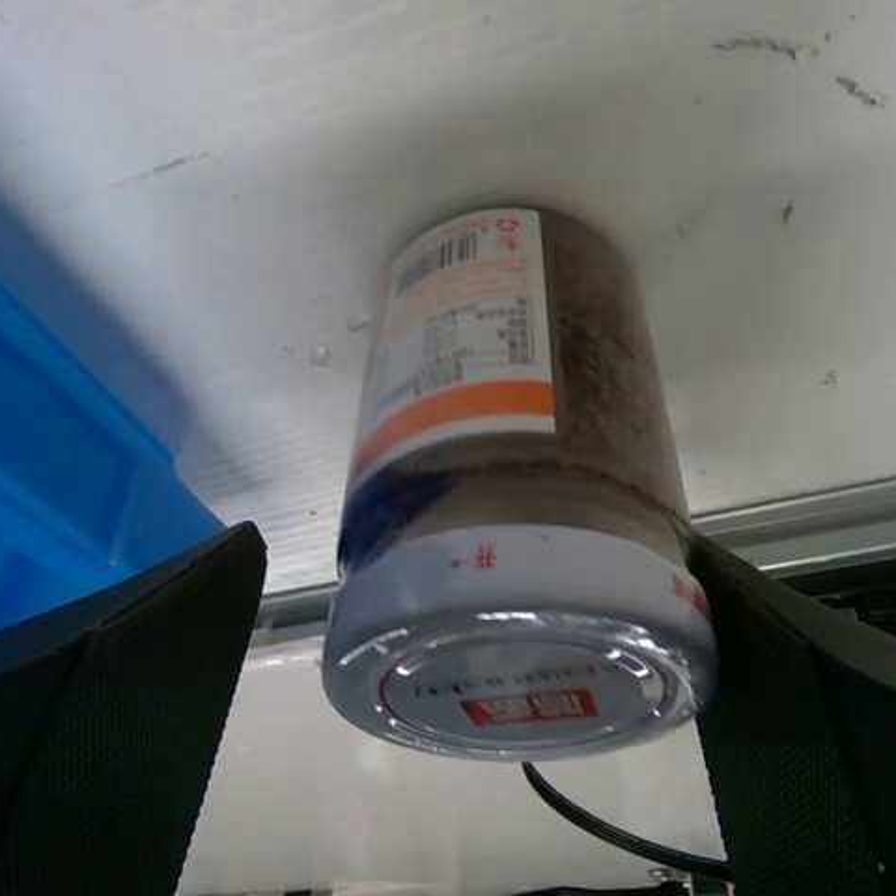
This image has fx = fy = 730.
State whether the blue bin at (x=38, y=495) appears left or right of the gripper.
left
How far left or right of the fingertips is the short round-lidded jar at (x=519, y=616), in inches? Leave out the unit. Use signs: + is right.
0.4
